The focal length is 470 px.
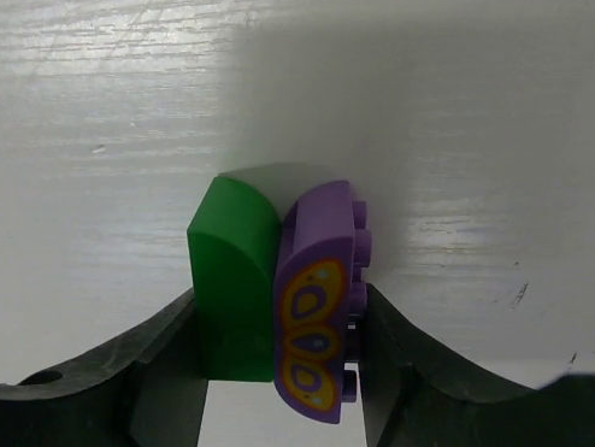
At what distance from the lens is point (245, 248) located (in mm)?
111

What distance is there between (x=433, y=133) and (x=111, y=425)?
0.099m

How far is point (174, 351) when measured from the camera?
3.84 inches

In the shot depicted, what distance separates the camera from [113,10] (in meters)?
0.115

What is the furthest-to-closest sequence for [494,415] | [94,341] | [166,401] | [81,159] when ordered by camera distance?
1. [94,341]
2. [81,159]
3. [166,401]
4. [494,415]

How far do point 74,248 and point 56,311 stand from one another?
0.029 metres

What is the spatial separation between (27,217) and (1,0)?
6.2cm

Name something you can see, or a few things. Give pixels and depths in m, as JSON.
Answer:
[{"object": "green brick", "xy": [233, 296], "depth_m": 0.116}, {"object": "purple brick", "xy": [318, 307], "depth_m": 0.115}]

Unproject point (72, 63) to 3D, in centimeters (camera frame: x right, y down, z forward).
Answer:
(-5.8, -4.1, 12.3)

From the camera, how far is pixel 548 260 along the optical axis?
0.457ft

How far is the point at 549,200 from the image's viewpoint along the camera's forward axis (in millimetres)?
130

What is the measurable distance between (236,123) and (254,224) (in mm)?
28

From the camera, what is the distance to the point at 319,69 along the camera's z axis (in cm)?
11.8

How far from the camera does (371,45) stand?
11.5 cm

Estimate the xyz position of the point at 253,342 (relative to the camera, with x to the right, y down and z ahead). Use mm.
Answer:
(-11, 31, 121)

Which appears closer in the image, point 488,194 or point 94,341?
point 488,194

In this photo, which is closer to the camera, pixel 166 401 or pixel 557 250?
pixel 166 401

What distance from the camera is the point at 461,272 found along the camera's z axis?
143 mm
